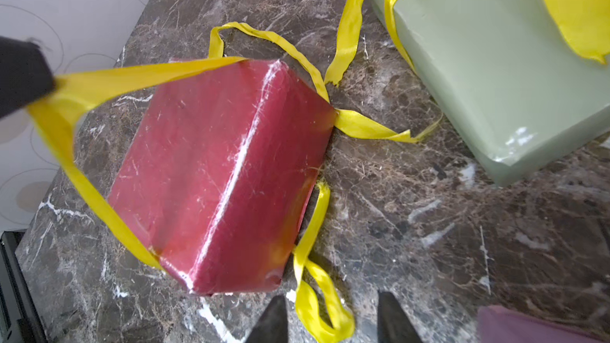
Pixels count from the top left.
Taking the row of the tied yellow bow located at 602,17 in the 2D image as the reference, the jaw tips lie below it.
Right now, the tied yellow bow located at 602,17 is 14.2 centimeters from the gripper tips.
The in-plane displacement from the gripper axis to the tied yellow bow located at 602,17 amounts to 10.1 centimeters right and 8.8 centimeters up.
